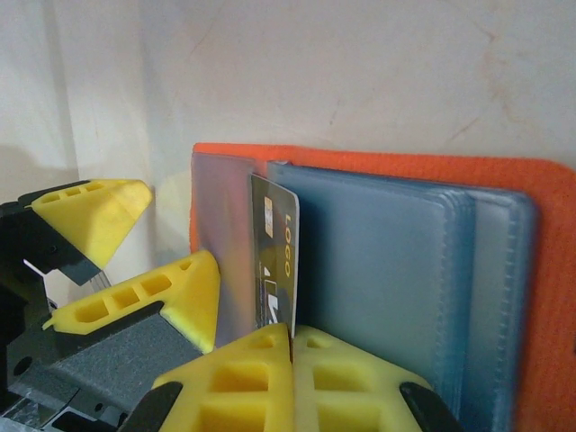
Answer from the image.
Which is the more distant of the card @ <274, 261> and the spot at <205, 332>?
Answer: spot at <205, 332>
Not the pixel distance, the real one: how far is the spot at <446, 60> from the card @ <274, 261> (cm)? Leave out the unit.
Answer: 6.7
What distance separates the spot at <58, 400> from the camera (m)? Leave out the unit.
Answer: 0.117
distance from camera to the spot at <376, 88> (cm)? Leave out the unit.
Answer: 7.9
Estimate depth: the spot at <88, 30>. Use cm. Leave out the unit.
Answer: 32.2
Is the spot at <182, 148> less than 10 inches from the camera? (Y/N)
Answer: Y
